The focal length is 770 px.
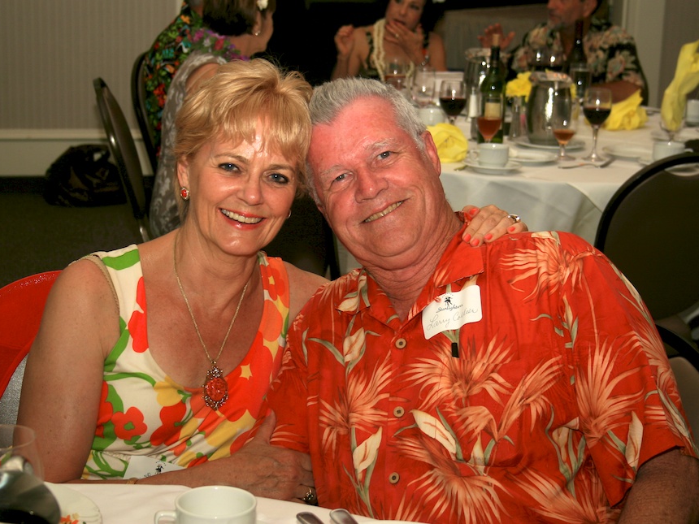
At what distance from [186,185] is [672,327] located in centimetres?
185

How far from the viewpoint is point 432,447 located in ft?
4.77

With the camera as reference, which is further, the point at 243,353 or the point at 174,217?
the point at 174,217

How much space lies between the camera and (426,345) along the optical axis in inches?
59.4

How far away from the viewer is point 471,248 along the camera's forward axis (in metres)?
1.55

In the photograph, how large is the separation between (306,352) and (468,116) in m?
2.79

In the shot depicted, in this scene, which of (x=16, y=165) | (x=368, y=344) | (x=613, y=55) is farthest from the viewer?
(x=16, y=165)

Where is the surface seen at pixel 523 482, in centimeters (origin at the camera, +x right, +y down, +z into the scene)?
(32, 40, 140)

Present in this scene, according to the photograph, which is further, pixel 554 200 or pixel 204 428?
pixel 554 200

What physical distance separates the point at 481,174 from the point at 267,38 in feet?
4.88

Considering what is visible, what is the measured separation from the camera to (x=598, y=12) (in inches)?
307

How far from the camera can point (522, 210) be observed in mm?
2799

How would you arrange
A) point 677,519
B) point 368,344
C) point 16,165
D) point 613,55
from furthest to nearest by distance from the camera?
point 16,165 → point 613,55 → point 368,344 → point 677,519

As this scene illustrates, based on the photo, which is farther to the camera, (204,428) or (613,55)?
(613,55)

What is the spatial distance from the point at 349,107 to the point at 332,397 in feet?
2.02

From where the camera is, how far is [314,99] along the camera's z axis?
66.8 inches

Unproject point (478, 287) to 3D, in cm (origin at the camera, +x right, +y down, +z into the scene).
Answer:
(25, 5, 151)

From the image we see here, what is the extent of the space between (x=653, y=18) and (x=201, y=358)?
692 centimetres

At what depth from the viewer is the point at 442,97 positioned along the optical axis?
142 inches

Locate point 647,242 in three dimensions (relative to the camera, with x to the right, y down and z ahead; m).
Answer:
(1.02, -0.07, 2.64)

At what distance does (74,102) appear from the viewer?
714 centimetres

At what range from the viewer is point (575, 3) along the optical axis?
5443 millimetres

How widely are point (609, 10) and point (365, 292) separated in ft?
23.4
